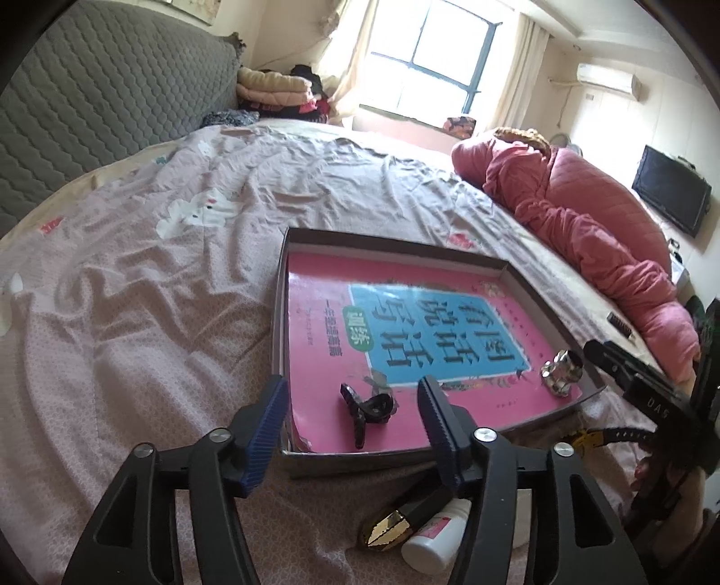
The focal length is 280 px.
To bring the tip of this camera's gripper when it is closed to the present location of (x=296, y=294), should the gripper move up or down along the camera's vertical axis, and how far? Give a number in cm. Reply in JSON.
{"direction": "up", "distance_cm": 4.7}

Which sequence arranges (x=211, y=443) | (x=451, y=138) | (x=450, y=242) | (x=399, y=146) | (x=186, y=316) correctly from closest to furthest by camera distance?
(x=211, y=443), (x=186, y=316), (x=450, y=242), (x=399, y=146), (x=451, y=138)

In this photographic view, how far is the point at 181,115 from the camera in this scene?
72.6 cm

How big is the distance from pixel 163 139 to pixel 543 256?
1249 mm

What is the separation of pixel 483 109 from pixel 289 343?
140.62 inches

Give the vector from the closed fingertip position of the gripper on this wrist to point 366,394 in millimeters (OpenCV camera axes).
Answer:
(8, 21, 46)

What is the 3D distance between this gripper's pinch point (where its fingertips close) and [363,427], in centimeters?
3.7

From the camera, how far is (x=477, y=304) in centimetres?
29.3

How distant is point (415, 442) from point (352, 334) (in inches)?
3.77

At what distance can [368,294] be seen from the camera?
25.9cm

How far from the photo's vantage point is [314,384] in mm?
172

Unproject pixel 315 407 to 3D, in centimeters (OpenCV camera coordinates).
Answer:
(-2.4, 5.9, 15.9)

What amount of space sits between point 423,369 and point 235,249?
0.698 feet

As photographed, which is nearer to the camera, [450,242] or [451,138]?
[450,242]

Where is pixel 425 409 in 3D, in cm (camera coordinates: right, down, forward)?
(2.6, 3.7, 9.6)

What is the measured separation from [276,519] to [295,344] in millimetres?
120

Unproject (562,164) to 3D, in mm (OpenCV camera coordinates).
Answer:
(796, -556, 733)

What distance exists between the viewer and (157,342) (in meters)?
0.17

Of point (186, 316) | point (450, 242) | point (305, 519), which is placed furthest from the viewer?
point (450, 242)

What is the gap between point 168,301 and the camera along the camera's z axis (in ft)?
0.63

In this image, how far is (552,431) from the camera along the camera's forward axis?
0.18m

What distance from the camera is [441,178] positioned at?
0.76 m

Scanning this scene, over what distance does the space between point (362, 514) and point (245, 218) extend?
327 millimetres

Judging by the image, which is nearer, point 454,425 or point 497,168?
point 454,425

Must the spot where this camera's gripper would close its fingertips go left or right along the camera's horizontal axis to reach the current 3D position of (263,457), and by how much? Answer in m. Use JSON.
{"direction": "left", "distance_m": 0.028}

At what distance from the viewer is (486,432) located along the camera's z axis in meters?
0.07

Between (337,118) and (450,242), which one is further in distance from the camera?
(337,118)
